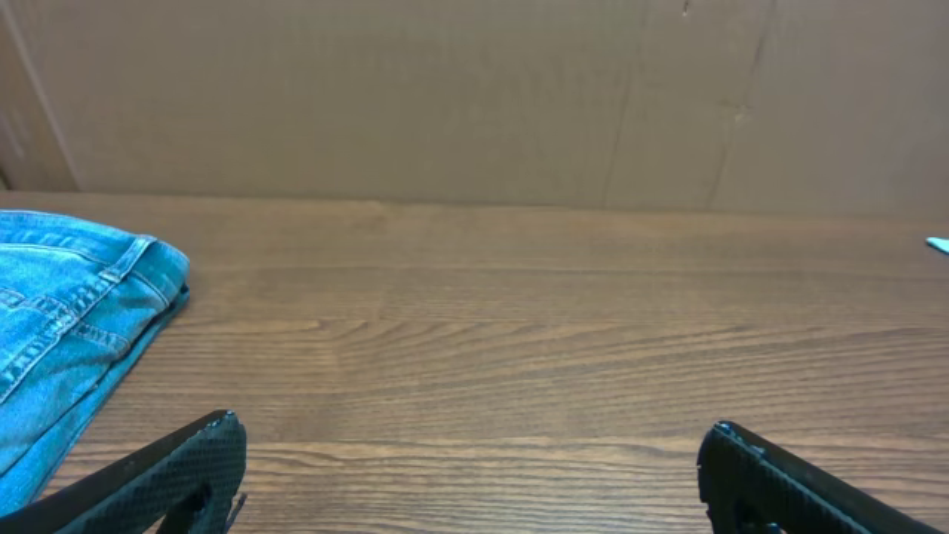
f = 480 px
Question: Which side, left or right, should the arm veer to deliberately nudge the blue cloth at (94, 289)?
(A) right
(B) left
Answer: B

Question: If one sentence says the waistband at (37, 229) is not left of centre and another says the waistband at (37, 229) is not right of centre, which sentence is wrong, the second or the first?
(A) the first
(B) the second
Answer: A

Question: If grasping right here misses the waistband at (37, 229), was the gripper too far to the right or left in the camera view?
(A) left
(B) right
Answer: B

